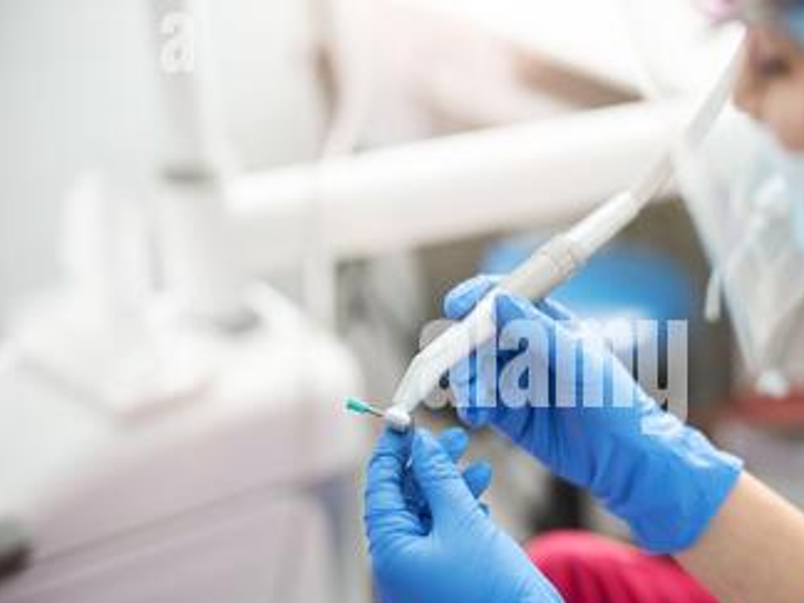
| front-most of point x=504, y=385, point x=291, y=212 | point x=504, y=385 |
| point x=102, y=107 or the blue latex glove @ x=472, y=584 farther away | point x=102, y=107 |
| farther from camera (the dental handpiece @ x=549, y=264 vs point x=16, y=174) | point x=16, y=174 |
